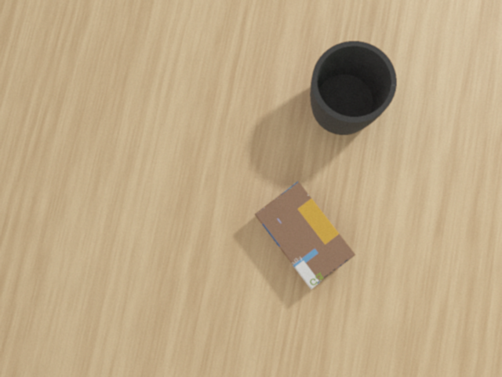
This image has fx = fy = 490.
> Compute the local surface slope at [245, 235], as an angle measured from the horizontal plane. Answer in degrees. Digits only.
0
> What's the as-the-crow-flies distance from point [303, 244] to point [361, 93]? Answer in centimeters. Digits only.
12.1
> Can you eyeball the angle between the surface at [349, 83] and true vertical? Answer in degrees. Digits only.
90
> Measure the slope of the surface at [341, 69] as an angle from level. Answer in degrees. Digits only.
84
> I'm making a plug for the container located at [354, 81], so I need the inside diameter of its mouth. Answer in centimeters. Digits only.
4.8
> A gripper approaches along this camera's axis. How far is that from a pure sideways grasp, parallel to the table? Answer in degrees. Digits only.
82
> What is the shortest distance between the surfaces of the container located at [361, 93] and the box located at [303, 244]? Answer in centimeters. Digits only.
4.4
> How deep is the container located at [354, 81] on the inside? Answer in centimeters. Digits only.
4.5
